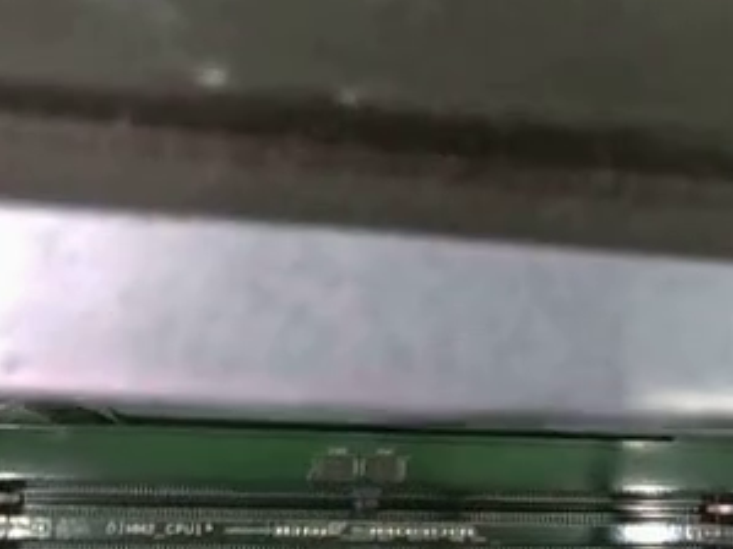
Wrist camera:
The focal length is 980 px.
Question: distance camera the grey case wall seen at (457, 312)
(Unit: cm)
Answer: I'd estimate 3.7 centimeters.

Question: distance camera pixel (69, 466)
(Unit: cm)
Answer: I'd estimate 17.6 centimeters.

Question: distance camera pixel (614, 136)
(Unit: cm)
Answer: I'd estimate 3.8 centimeters.

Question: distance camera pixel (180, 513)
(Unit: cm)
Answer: I'd estimate 17.6 centimeters.

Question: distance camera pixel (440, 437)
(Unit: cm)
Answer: I'd estimate 18.4 centimeters.

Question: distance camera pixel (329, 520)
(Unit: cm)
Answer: I'd estimate 17.8 centimeters.

